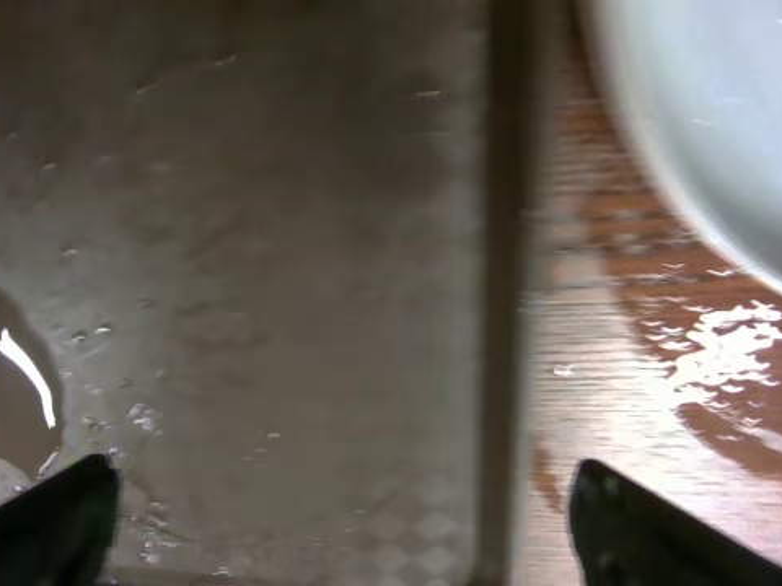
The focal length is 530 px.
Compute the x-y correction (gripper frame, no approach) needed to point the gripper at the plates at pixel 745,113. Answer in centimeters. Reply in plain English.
In the gripper's frame, pointing the fingers straight at the plates at pixel 745,113 calls for a shift of 8.7 centimeters right and 5.9 centimeters up.
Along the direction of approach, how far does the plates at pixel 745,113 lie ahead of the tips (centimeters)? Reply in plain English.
Only counting the approach direction, the plates at pixel 745,113 is forward of the fingertip plane by 4.7 centimeters.
